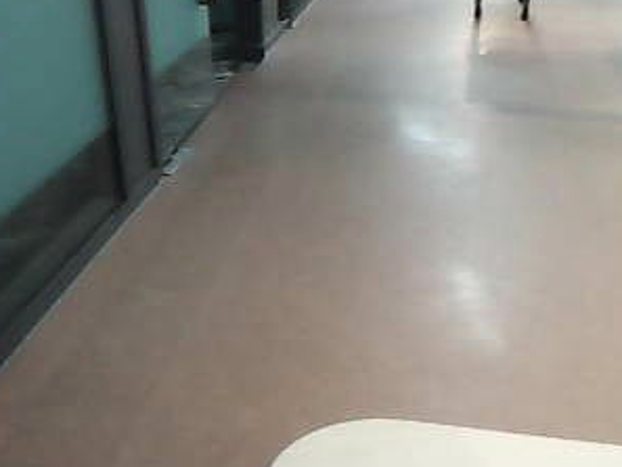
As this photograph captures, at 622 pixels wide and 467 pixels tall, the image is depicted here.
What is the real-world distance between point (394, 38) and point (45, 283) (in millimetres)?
1935

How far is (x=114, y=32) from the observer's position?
196.8cm

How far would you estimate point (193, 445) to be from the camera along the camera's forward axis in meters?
1.390

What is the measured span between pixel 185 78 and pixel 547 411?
1.384 m

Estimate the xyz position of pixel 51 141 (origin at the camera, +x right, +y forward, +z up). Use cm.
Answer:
(-44.4, 173.9, 15.6)

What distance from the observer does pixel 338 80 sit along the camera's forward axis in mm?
2935

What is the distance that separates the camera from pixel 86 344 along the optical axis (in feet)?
5.363

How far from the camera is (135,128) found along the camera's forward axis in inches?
82.14

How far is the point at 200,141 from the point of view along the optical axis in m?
2.479

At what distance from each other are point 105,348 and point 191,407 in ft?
0.747

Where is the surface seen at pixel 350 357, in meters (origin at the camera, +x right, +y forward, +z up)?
(0.066, 1.602, -0.209)

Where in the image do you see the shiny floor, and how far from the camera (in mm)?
(539,223), 2076 mm

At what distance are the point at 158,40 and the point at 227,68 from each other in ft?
2.224

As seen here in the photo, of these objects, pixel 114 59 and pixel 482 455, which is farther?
pixel 114 59

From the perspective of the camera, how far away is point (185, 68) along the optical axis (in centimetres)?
246.0

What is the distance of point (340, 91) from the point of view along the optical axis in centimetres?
285.4

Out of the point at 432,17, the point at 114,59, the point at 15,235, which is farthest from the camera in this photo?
the point at 432,17

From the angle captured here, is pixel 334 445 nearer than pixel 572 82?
Yes
